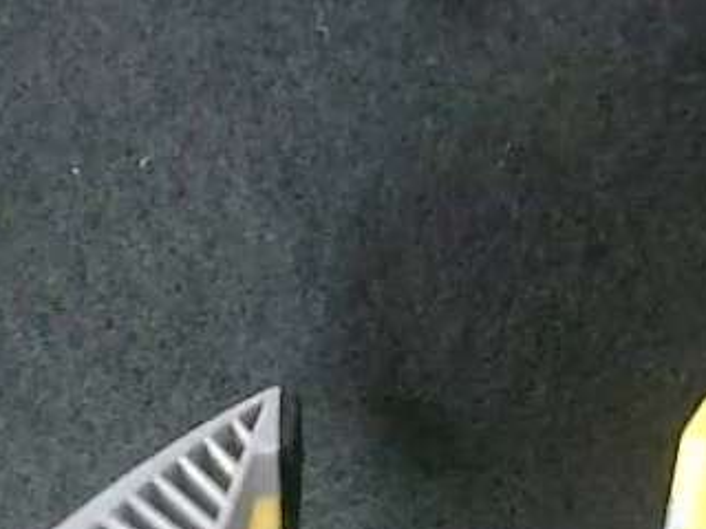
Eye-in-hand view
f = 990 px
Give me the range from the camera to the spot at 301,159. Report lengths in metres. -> 0.141
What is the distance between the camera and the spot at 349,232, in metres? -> 0.139
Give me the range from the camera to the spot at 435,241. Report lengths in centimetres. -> 13.5
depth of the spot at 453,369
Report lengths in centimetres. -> 13.5
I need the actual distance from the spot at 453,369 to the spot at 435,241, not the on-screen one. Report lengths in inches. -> 0.7
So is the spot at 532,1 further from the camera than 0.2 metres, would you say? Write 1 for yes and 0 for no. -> 0
